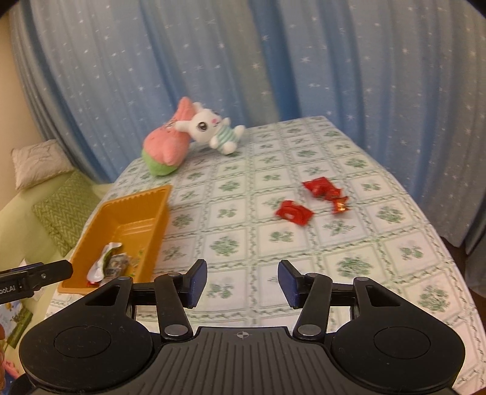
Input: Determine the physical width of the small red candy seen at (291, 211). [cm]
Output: ~3.3cm
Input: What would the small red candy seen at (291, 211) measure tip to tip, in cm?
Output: ~5.6cm
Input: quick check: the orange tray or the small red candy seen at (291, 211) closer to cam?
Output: the small red candy
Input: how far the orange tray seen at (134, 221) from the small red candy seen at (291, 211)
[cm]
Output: ~37.5cm
